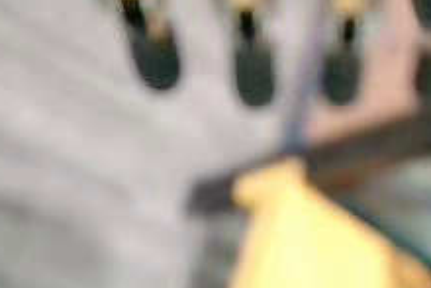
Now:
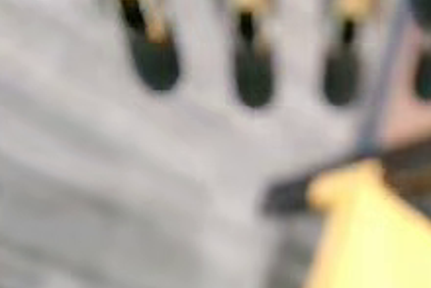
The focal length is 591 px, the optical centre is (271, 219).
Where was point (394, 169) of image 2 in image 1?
[317, 166]
